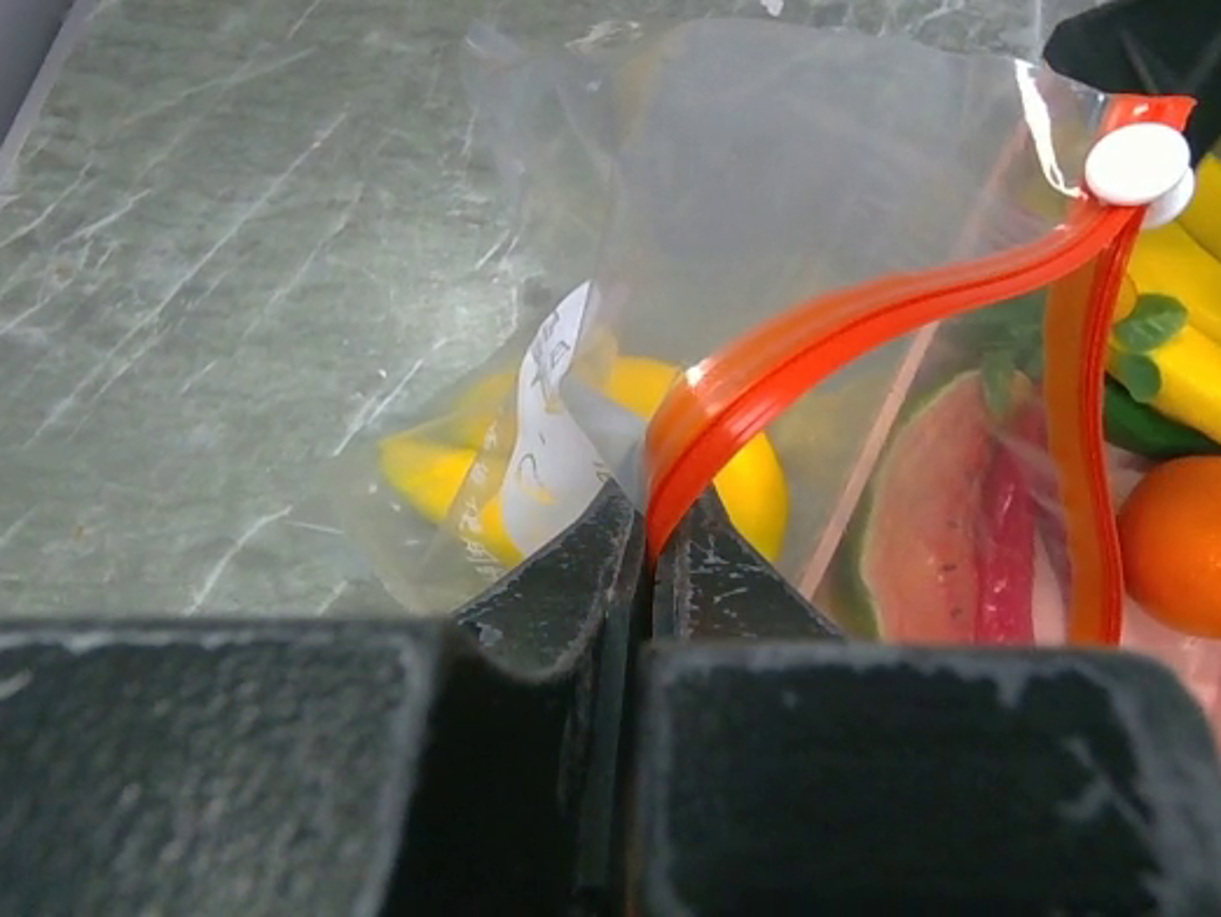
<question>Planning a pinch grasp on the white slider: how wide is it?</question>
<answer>1.7 cm</answer>
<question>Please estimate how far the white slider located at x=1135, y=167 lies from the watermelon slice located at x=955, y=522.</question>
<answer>25.7 cm</answer>
